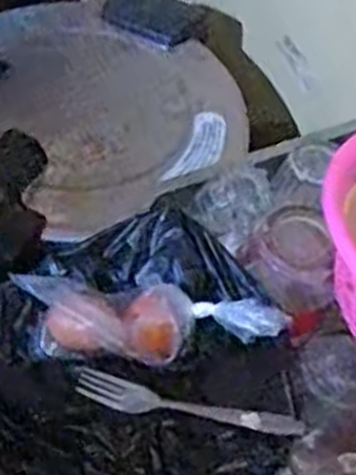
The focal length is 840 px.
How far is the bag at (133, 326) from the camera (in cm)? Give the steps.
Edge pixels: (42, 316), (284, 330)
Actual size ≈ 18.0 cm
Apparent size = sqrt((284 - 42)^2 + (330 - 316)^2) = 242 px
Distance from the camera = focal length * actual size / apparent size = 840 * 18.0 / 242 = 62.5 cm
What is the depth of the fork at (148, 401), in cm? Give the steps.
Edge pixels: (77, 381), (302, 434)
Actual size ≈ 16.8 cm
Apparent size = sqrt((302 - 77)^2 + (434 - 381)^2) = 231 px
Distance from the camera = focal length * actual size / apparent size = 840 * 16.8 / 231 = 61.1 cm
